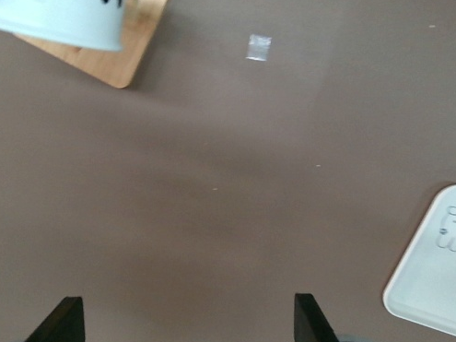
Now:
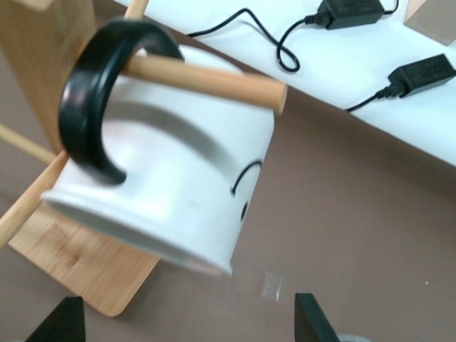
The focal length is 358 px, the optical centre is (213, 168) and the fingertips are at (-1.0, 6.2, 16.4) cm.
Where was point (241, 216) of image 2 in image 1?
[103, 0]
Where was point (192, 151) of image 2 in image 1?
out of view
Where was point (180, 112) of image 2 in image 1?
out of view
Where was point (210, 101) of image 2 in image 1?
out of view
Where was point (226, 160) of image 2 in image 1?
out of view
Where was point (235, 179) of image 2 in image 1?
out of view
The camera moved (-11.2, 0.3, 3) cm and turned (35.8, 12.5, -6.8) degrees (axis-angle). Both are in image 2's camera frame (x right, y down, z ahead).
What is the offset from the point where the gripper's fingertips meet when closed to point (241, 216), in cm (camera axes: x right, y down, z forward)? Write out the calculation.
In image 1: (103, 0)
Lens distortion: small
Without the rotation = (103, 0) rotated by (-35.8, -12.5, 6.8) degrees = (31, 215)
Shift in x = 31 − 241 = -210 px
Pixels from centre = 31 − 213 = -182 px
Depth = (focal length × move right − pixels from centre × move ahead) / shift = (358 × (-11.2) − (-182) × 3) / (-210) = (-4009.6 − (-546)) / (-210) = -3463.6 / (-210) = 16.5 cm
Right of the camera = (x − centre x) × depth / focal length = (241 − 213) × 16.5 / 358 = 1.3 cm
Down from the camera = (y − centre y) × depth / focal length = (216 − 168) × 16.5 / 358 = 2.2 cm
From the fingertips = (right, down, depth) − fingertips = (1.3, 2.2, 16.5) − (-1.0, 6.2, 16.4) = (2.3, -4.0, 0.1) cm
Between the fingers? no
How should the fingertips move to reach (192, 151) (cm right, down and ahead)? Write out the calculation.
In image 1: out of view, so can't triangulate
Estimated depth ≈ 14.5 cm
Right of the camera = (x − centre x) × depth / focal length = (192 − 213) × 14.5 / 358 = -0.9 cm
Down from the camera = (y − centre y) × depth / focal length = (151 − 168) × 14.5 / 358 = -0.7 cm
From the fingertips = (right, down, depth) − fingertips = (-0.9, -0.7, 14.5) − (-1.0, 6.2, 16.4) = (0.1, -6.9, -1.9) cm
Between the fingers? no
